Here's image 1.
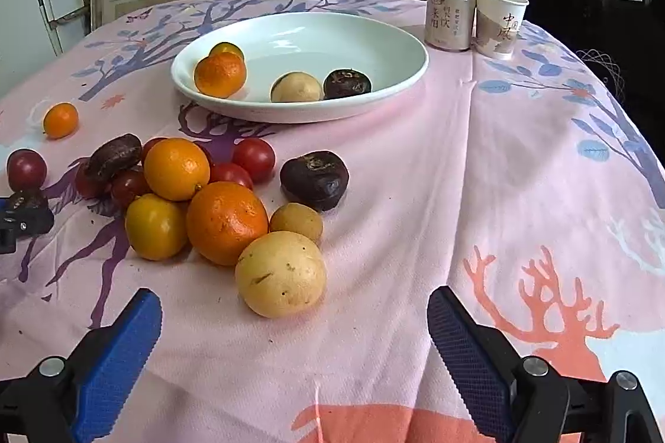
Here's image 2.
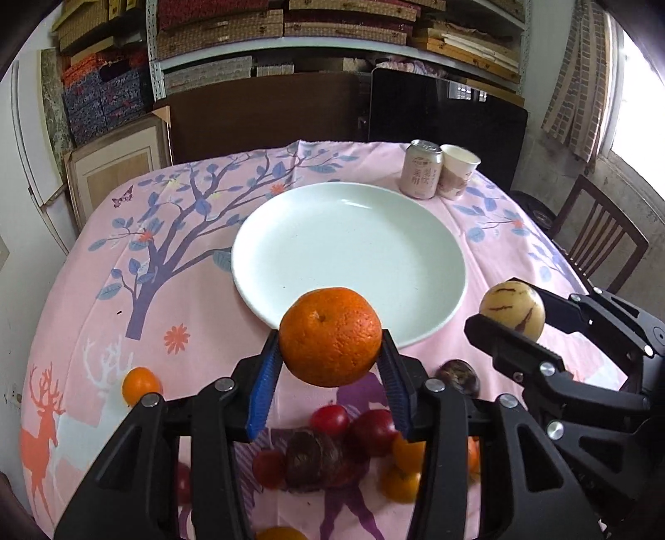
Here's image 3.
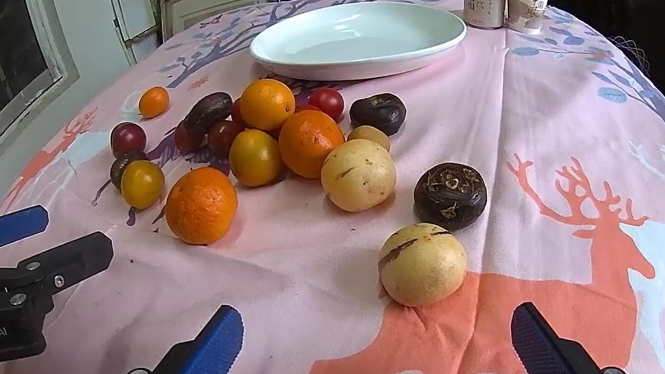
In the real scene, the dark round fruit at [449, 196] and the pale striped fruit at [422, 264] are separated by 52 mm, point to point.
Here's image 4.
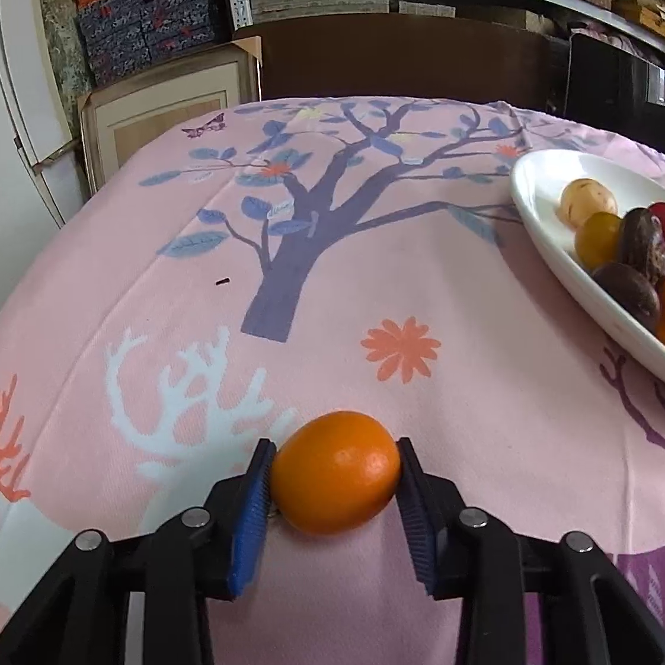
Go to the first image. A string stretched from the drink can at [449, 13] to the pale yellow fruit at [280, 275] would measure 397 mm.
